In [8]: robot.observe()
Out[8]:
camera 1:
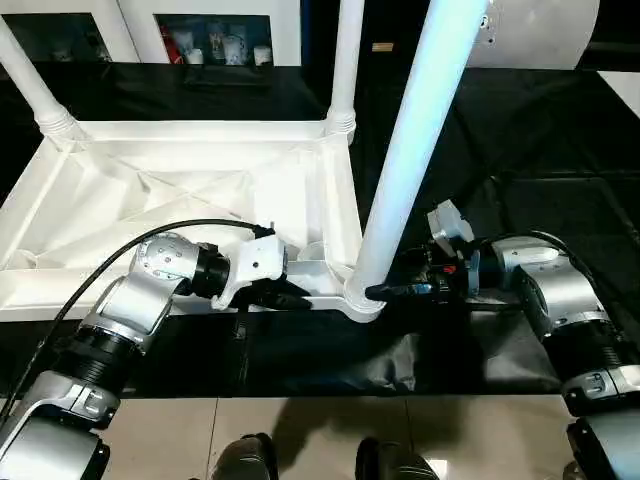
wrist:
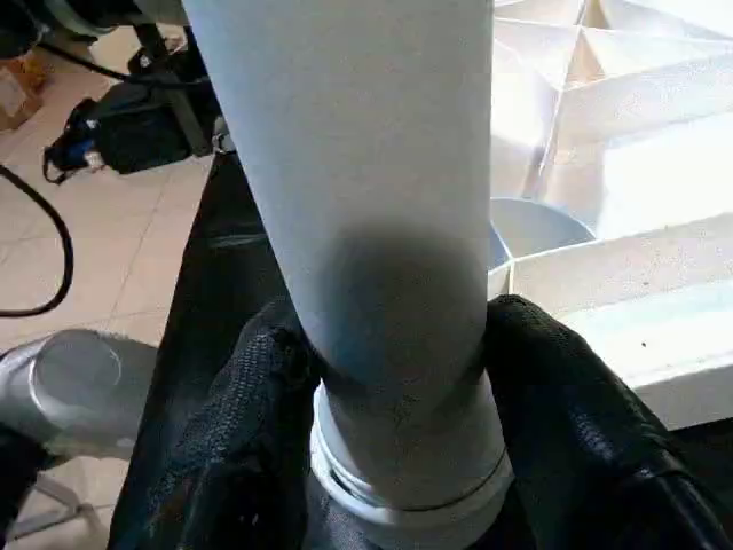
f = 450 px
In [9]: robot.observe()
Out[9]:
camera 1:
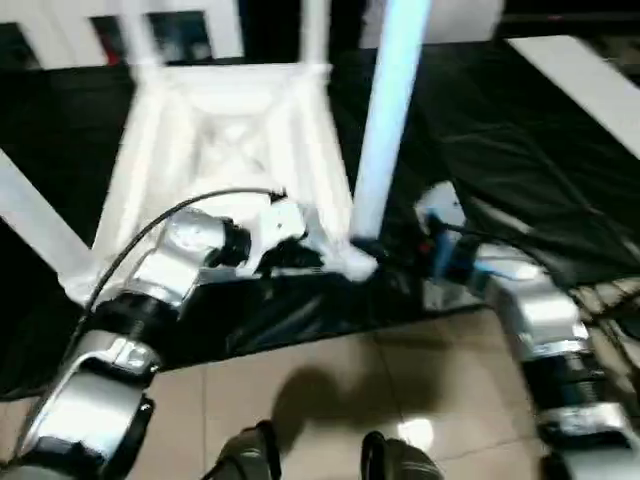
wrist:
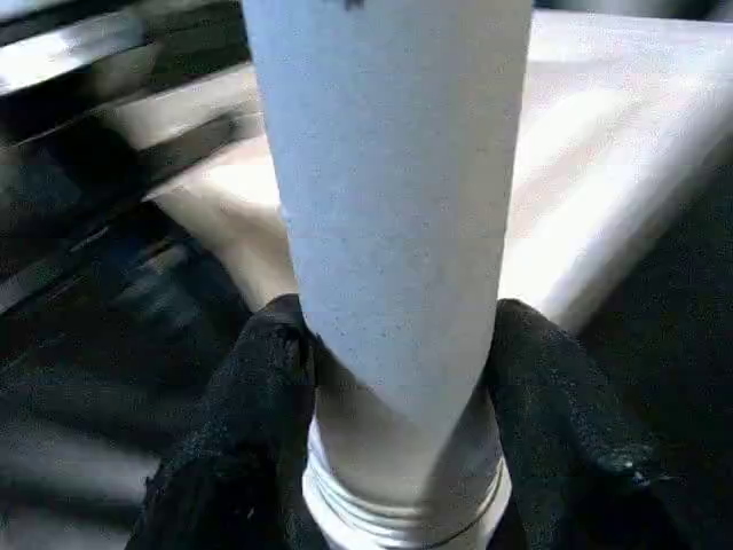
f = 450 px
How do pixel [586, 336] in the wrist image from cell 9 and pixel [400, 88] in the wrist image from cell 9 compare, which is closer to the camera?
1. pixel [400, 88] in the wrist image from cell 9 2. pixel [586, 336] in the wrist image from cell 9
1
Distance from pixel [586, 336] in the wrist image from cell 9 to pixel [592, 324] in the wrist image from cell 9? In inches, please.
0.3 in
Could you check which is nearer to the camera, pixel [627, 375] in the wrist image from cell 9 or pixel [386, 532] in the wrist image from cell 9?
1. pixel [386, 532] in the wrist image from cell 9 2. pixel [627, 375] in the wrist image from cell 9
1
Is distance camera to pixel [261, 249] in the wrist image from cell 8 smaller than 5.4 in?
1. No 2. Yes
1
